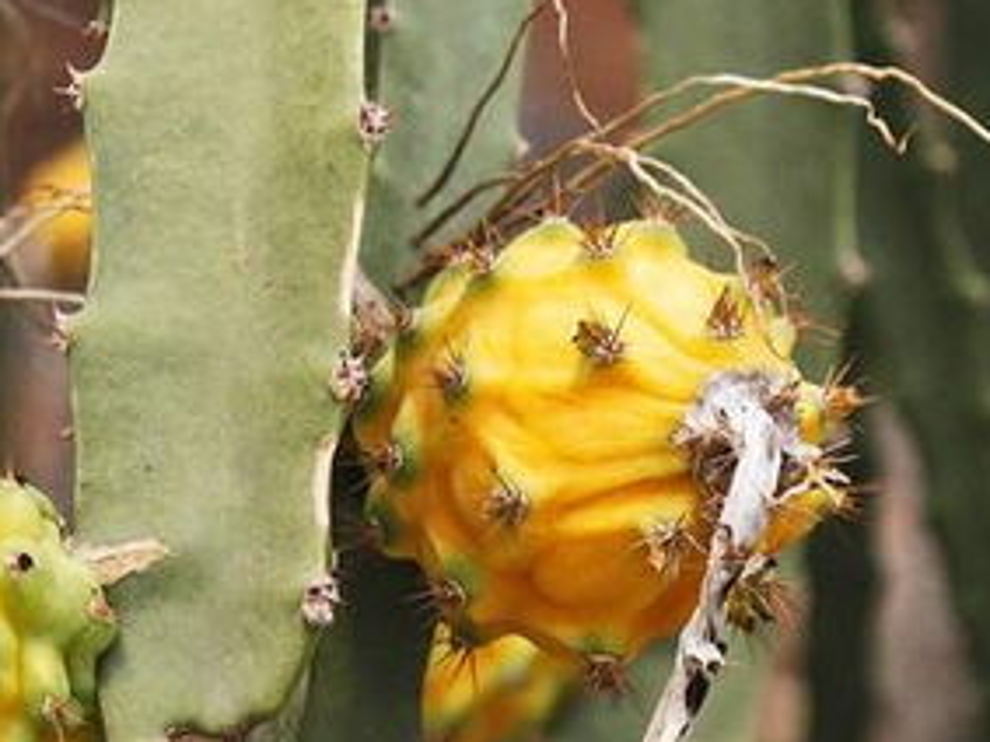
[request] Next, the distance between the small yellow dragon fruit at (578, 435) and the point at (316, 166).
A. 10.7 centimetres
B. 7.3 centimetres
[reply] B
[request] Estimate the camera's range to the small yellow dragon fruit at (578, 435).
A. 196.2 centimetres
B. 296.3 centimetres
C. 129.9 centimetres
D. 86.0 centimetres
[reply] D
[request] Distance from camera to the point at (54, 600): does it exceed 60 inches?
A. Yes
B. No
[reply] B
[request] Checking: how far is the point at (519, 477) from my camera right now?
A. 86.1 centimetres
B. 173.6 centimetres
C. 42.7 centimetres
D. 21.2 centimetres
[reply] A
